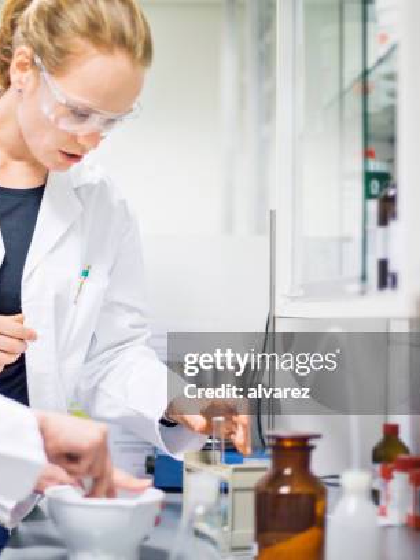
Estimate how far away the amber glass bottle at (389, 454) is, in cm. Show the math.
Endpoints: (395, 422), (379, 503)
Real size ≈ 14.1 cm
Size in the image = √((395 - 379)² + (503 - 422)²) = 83 px
Focal length ≈ 850 px
Distance = focal length · real size / size in the image = 850 · 14.1 / 83 = 144.4 cm
